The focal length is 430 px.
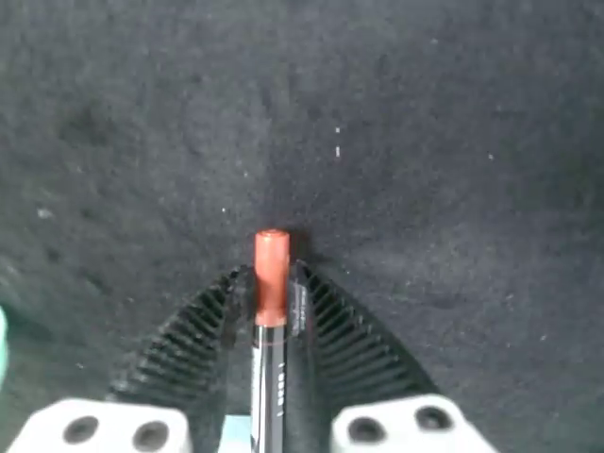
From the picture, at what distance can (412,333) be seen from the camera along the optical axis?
14.4 centimetres

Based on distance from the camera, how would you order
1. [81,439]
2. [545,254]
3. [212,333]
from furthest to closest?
[545,254]
[212,333]
[81,439]

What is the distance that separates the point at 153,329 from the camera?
149 mm

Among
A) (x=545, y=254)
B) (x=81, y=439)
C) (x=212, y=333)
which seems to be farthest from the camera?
(x=545, y=254)

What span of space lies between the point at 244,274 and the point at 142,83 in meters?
0.058

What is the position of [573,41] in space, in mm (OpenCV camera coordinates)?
(66, -43, 102)

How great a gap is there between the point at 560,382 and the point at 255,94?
14.2cm

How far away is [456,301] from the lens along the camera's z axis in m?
0.137

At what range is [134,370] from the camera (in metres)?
0.089

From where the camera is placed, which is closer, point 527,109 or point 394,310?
point 527,109

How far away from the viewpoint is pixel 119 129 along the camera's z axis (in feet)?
0.390

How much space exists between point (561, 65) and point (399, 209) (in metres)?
0.053

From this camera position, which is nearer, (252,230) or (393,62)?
(393,62)

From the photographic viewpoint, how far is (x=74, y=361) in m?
0.159

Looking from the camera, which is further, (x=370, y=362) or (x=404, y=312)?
(x=404, y=312)

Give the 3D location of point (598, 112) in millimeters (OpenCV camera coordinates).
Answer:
(77, -27, 109)

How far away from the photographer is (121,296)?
144 millimetres

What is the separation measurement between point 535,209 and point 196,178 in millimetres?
97

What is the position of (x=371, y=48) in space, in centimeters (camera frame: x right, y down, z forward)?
(1.8, -4.2, 10.6)

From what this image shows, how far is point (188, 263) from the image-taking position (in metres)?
0.137

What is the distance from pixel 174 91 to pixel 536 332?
0.134 metres

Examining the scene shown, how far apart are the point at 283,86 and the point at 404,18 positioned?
3.3 centimetres

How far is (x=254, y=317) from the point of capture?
0.128 meters
